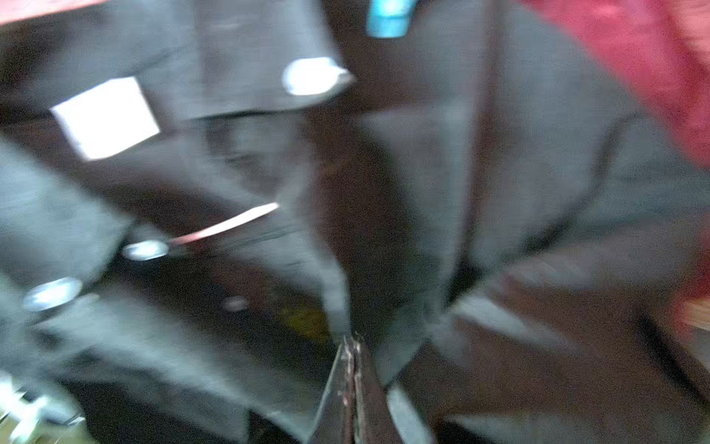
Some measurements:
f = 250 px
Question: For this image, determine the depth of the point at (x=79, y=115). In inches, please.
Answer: 4.0

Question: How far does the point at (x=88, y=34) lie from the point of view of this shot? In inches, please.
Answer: 3.9

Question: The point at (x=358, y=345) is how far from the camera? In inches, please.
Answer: 3.6

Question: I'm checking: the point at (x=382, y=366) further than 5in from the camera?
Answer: Yep.

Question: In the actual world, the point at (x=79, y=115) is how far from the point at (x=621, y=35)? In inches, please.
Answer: 17.4

